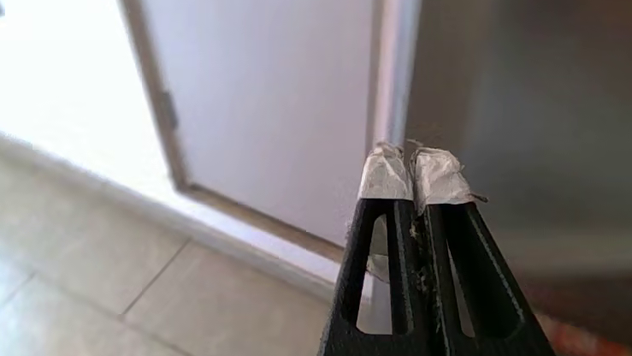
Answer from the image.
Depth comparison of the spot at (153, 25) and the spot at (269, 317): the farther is the spot at (269, 317).
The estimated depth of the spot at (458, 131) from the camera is 61 centimetres.
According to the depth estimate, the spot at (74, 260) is 156 centimetres from the camera.
